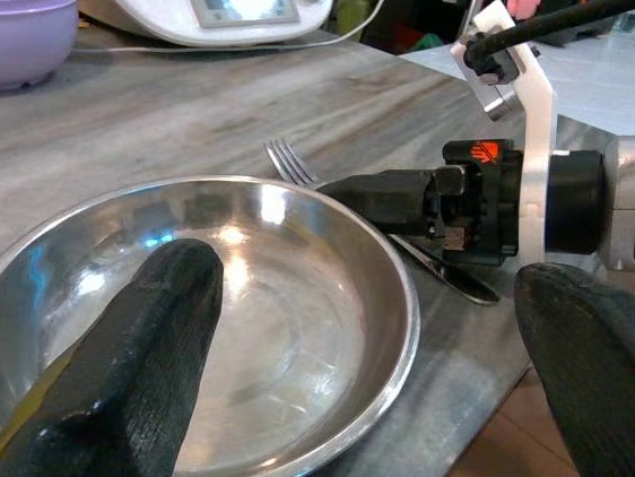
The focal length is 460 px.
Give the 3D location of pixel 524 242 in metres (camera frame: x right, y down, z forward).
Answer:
(0.089, 0.002, 0.194)

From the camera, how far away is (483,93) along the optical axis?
20.6 centimetres

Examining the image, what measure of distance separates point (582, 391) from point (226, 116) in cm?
35.1

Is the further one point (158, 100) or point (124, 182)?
point (158, 100)

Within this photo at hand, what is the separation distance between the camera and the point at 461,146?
208 mm

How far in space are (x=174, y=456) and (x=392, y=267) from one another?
5.61 inches

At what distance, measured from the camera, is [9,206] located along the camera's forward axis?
0.264 metres

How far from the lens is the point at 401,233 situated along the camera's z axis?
22.4 cm

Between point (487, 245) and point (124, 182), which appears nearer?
point (487, 245)

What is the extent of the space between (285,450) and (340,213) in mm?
114

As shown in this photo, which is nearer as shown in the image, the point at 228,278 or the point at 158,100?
the point at 228,278

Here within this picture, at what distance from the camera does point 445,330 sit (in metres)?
0.215

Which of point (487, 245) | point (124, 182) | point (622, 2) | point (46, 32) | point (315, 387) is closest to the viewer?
point (622, 2)

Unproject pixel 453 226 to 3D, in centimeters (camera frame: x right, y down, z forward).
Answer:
(6.2, -0.6, 21.0)

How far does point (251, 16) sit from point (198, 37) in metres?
0.068

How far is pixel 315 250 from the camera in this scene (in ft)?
0.761

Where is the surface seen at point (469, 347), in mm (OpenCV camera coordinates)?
(70, 50, 209)

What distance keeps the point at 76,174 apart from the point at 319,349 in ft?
0.660

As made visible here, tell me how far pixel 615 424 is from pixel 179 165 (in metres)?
0.293

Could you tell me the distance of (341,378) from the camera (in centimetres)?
18.2

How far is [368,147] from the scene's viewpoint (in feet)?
1.185

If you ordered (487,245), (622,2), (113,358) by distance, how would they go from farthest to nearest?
(487,245), (622,2), (113,358)

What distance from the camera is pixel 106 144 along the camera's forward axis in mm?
330
